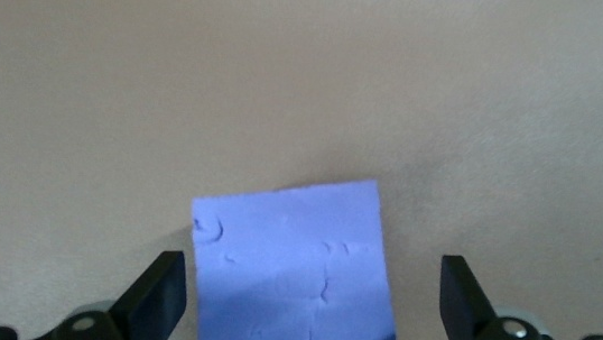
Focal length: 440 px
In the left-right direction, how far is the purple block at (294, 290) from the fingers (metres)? left 0.004
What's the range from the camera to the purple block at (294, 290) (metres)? 0.132
